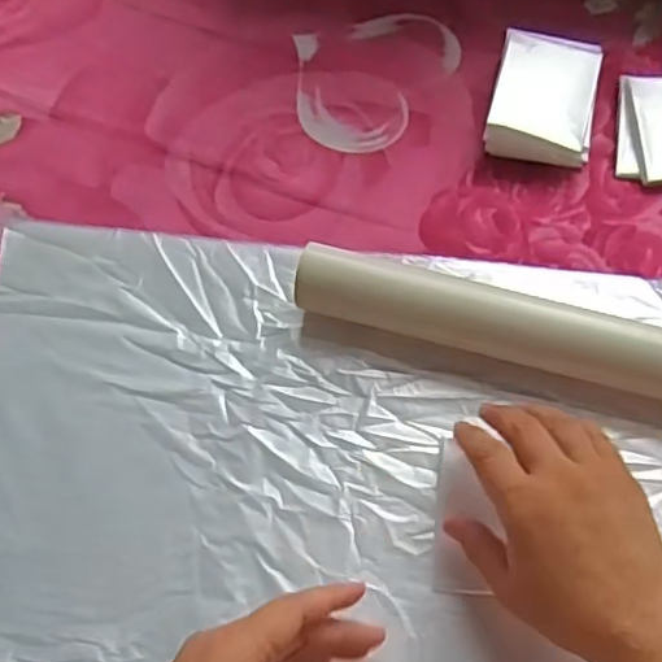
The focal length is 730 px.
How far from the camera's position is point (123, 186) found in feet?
1.684

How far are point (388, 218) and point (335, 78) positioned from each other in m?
0.125

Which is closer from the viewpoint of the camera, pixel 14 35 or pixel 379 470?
pixel 379 470

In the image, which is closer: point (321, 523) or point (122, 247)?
point (321, 523)

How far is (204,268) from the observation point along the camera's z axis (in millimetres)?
477

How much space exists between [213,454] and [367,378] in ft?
0.323

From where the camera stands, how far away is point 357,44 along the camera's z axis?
0.551 m

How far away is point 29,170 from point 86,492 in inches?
9.03

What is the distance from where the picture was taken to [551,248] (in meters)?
0.455

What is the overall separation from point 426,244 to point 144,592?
0.859ft

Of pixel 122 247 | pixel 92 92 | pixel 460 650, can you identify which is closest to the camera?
pixel 460 650

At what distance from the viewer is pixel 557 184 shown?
475 mm

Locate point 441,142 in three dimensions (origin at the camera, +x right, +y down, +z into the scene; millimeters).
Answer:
(76, -123, 500)

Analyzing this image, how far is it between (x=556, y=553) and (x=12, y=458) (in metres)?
0.310

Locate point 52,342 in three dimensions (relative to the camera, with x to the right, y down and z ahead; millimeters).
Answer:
(-164, 9, 461)

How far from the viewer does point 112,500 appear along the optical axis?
0.417 m

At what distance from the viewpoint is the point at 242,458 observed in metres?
0.417

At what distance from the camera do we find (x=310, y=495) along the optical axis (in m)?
0.403

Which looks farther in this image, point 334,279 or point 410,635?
point 334,279

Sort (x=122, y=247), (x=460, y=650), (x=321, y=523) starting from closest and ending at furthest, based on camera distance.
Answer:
(x=460, y=650)
(x=321, y=523)
(x=122, y=247)

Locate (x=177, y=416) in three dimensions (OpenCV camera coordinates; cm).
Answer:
(-8.7, 5.1, 43.3)

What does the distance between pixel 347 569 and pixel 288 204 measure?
0.784 ft

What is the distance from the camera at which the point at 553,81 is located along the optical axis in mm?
479
